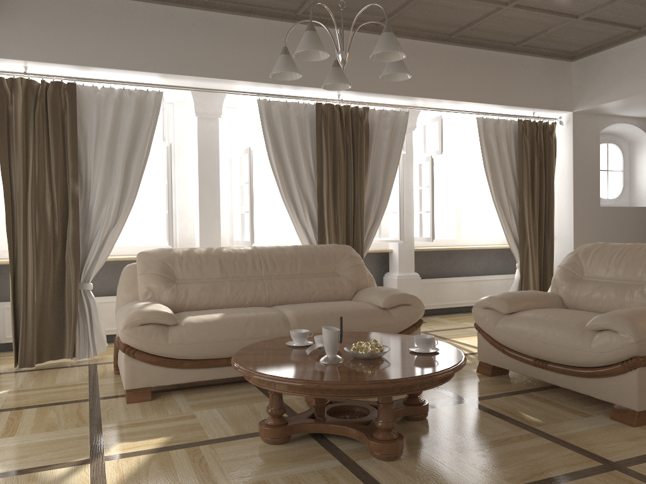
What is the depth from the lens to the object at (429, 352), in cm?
282.1
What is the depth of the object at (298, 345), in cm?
302.8
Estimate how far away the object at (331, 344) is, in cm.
263.8
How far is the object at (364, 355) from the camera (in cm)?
272.2
